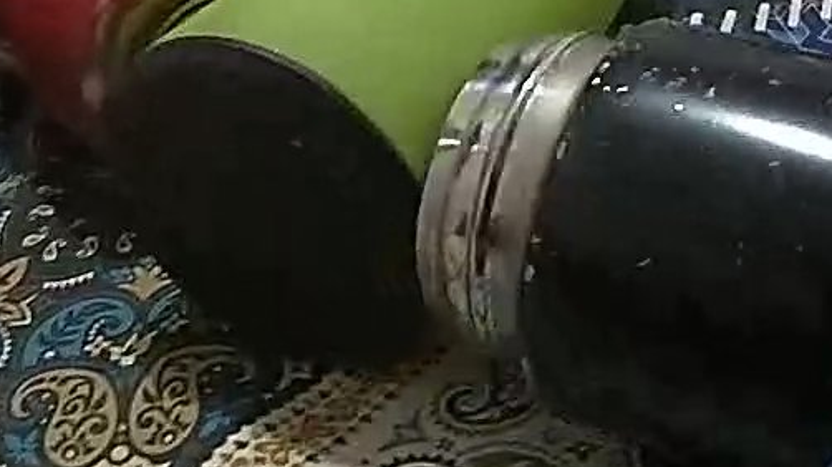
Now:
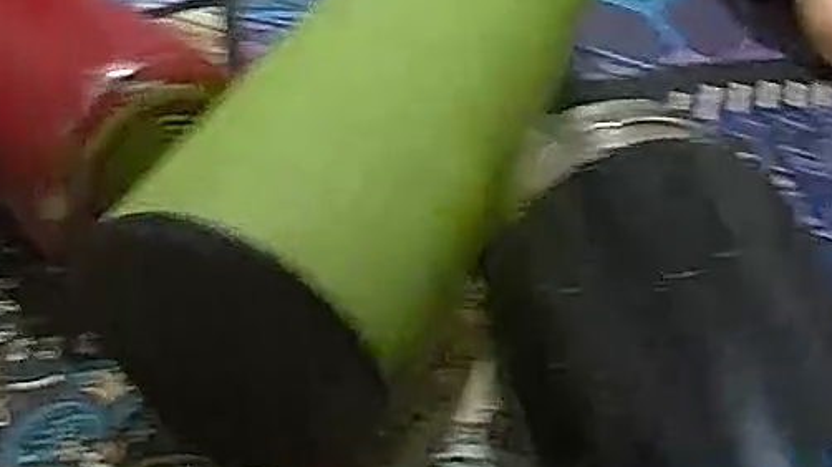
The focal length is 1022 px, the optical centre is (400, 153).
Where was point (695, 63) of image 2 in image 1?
out of view
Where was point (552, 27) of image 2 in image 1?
out of view
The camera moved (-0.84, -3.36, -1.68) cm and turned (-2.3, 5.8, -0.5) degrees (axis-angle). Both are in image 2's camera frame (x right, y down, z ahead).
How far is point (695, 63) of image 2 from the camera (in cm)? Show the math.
In image 1: out of view, so can't triangulate
Depth ~ 30.4 cm
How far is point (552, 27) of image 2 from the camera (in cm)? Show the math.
In image 1: out of view, so can't triangulate
Depth ~ 24.9 cm
